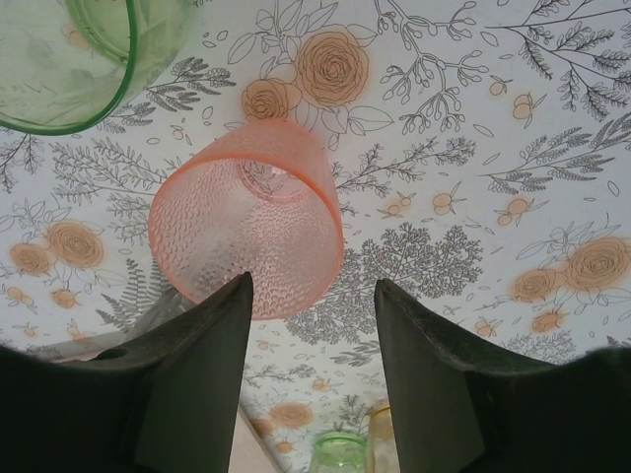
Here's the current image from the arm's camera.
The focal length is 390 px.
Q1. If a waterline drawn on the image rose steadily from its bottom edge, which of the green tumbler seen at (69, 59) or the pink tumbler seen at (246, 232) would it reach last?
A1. The green tumbler

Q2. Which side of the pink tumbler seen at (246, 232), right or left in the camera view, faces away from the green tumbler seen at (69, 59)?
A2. Right

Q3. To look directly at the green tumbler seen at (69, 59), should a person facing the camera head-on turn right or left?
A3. Right

